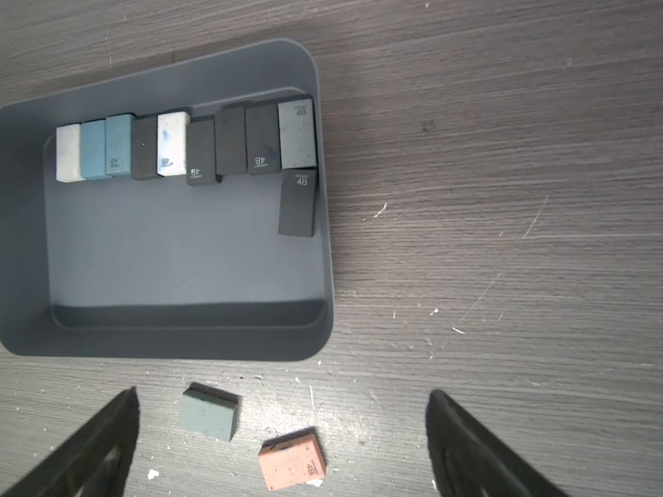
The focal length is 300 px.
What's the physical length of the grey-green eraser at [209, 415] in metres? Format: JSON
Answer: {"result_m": 0.046}
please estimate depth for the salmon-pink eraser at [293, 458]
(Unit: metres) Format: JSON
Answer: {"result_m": 0.212}
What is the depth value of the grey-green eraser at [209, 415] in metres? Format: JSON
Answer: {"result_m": 0.229}
